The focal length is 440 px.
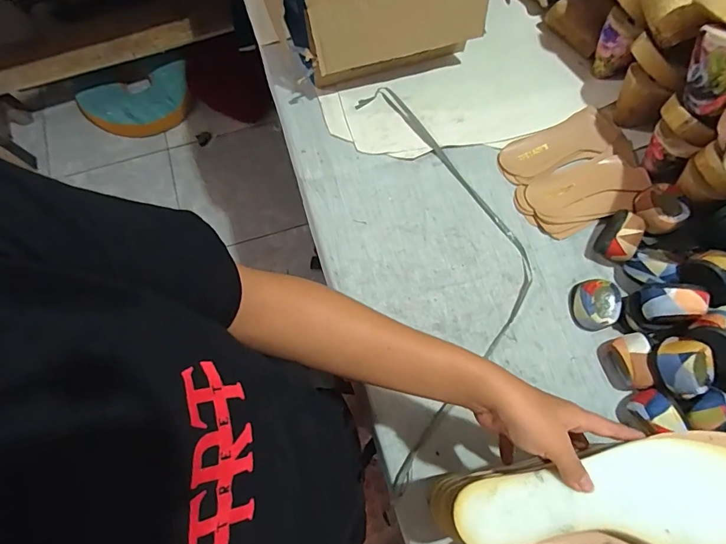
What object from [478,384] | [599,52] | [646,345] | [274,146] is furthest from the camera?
[274,146]

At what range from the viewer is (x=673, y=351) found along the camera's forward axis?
0.477 metres

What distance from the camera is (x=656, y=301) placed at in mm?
497

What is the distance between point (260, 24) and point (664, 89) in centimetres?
69.0

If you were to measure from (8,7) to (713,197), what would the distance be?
1791mm

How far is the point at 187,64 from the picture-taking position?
142.3cm

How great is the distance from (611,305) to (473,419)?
21.6 centimetres

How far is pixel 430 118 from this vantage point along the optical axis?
63.9 centimetres

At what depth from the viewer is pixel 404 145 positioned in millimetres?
626

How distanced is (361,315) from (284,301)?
0.062 metres

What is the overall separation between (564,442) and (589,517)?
6.1 cm

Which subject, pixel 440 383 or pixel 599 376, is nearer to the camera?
pixel 440 383

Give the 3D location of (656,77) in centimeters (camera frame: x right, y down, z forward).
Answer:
(36.5, -24.3, 54.9)

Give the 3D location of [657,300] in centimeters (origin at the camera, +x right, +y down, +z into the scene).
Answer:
(33.2, 3.2, 49.5)

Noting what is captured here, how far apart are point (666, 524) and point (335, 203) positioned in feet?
1.563

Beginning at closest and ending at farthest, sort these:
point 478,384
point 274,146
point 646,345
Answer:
point 478,384, point 646,345, point 274,146

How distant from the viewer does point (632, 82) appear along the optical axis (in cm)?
57.3

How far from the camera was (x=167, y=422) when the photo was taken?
0.182 meters

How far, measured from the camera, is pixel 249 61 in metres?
1.392

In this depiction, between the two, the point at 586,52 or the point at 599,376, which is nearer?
the point at 599,376

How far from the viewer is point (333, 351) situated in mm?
346

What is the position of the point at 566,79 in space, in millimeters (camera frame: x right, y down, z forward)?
(302, -287, 655)

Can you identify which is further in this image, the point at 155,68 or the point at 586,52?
the point at 155,68
